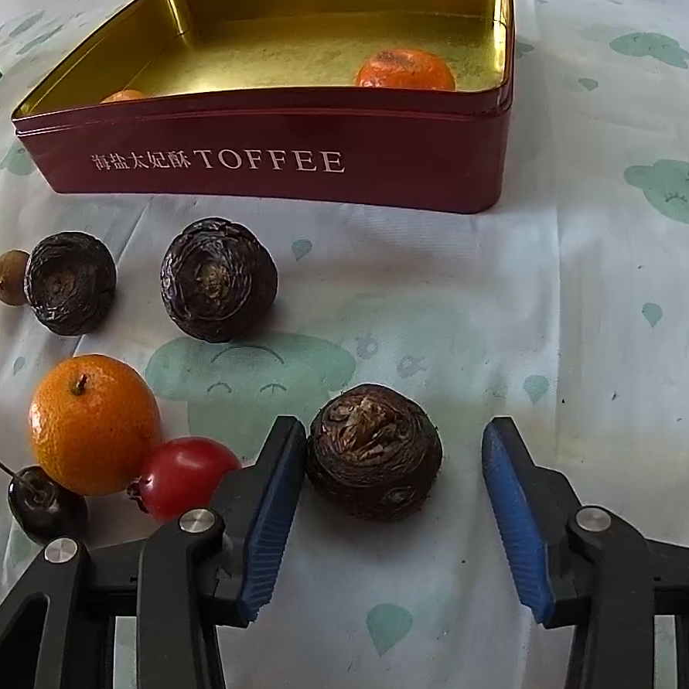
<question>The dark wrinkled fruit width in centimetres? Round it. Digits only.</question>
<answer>3</answer>
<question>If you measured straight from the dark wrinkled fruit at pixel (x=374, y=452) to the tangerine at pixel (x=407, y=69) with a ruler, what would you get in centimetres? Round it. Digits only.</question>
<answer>14</answer>
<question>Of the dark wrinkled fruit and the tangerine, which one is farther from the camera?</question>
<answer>tangerine</answer>
